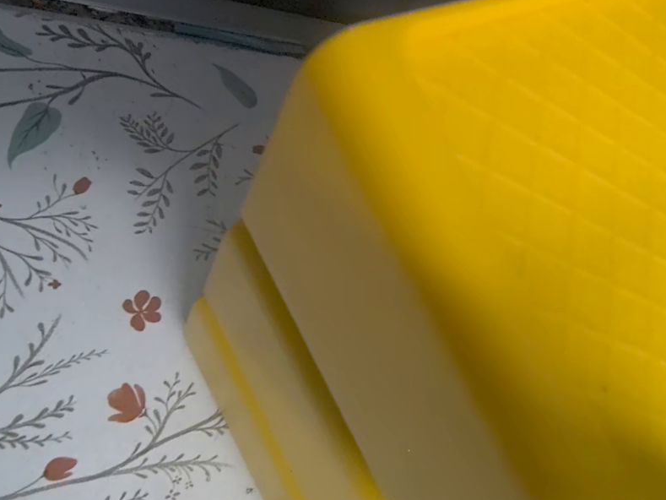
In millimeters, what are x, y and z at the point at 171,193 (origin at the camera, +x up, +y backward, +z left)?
(26, -307, 76)

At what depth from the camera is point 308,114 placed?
0.326ft

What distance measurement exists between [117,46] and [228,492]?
0.217m

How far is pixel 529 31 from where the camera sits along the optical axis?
10.8 centimetres

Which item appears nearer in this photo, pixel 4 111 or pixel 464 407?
pixel 464 407

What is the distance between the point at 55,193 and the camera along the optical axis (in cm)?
29.1

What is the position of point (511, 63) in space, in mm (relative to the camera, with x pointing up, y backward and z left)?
(33, -103, -35)

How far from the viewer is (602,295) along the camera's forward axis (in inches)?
3.69

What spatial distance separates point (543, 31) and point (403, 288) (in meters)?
0.060

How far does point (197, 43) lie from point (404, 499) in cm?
28.0

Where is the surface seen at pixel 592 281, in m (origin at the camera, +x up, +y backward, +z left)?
(-0.005, -0.094, -0.046)

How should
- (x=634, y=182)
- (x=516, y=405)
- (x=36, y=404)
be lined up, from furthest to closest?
(x=36, y=404) > (x=634, y=182) > (x=516, y=405)

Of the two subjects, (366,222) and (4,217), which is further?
(4,217)

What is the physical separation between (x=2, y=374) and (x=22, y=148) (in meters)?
0.096

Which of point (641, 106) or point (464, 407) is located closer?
point (464, 407)

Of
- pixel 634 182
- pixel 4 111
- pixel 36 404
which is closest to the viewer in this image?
pixel 634 182

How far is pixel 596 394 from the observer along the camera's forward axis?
0.086 m

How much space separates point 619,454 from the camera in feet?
0.273

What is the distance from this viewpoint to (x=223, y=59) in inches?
13.32

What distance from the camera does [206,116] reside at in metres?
0.326

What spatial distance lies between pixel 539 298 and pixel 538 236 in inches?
0.42

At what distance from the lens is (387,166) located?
88 millimetres

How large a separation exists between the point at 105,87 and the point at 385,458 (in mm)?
255
